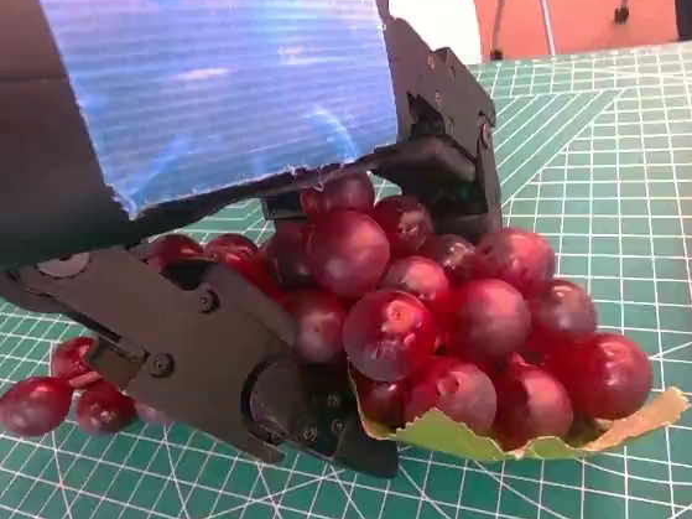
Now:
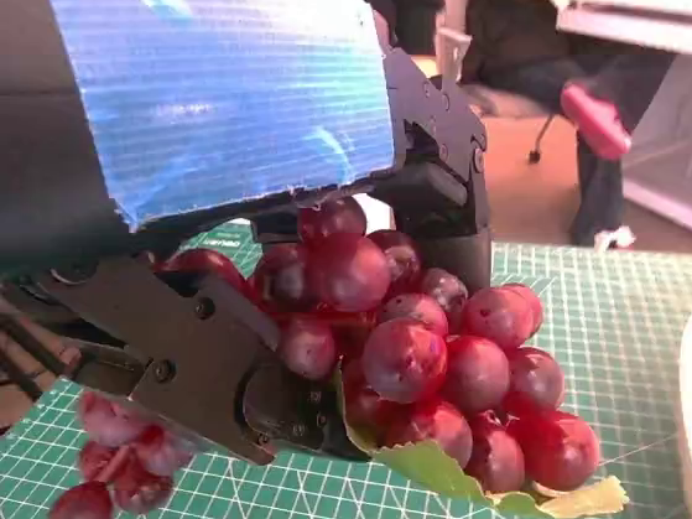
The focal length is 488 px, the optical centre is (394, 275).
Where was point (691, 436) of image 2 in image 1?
out of view
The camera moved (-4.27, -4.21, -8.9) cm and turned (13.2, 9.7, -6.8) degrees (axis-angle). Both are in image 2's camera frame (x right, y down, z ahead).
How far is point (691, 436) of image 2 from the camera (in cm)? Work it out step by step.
Match in image 1: out of view, so can't triangulate
Depth by eye ~ 18.6 cm
